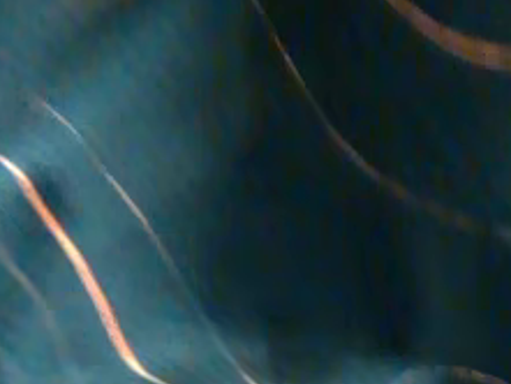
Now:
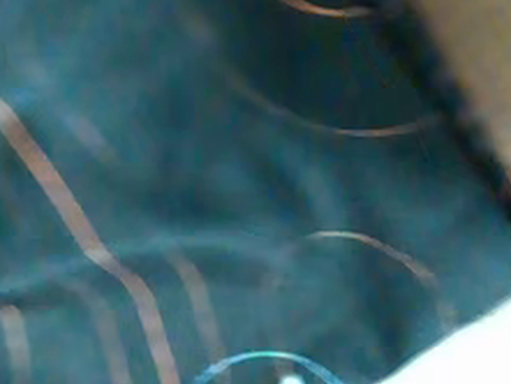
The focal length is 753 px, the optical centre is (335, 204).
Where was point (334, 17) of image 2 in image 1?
[497, 67]
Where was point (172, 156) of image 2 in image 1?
[243, 251]
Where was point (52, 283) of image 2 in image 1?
out of view
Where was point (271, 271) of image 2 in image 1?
out of view
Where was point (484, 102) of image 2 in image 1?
out of view
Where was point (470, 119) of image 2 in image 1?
out of view
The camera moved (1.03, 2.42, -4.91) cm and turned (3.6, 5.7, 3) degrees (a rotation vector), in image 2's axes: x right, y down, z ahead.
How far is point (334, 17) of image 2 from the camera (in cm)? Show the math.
Same point in image 1: (497, 67)
Lens distortion: small
With the camera's turn undone = (497, 67) rotated by (-3.6, -5.7, -3) degrees = (413, 111)
Shift in y = 111 - 17 = 94 px
Pixels from centre = 111 - 204 = -93 px
Depth = (focal length × move down - pixels from centre × move ahead) / shift = (753 × 2.42 - (-93) × (-4.91)) / 94 = (1822.26 - 456.63) / 94 = 1365.63 / 94 = 14.5 cm
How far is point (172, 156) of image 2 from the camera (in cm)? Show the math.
Same point in image 1: (243, 251)
Lens distortion: small
With the camera's turn undone = (243, 251) rotated by (-3.6, -5.7, -3) degrees = (169, 307)
Shift in y = 307 - 156 = 151 px
Pixels from centre = 307 - 204 = 103 px
Depth = (focal length × move down - pixels from centre × move ahead) / shift = (753 × 2.42 - 103 × (-4.91)) / 151 = (1822.26 - (-505.73)) / 151 = 2327.99 / 151 = 15.4 cm
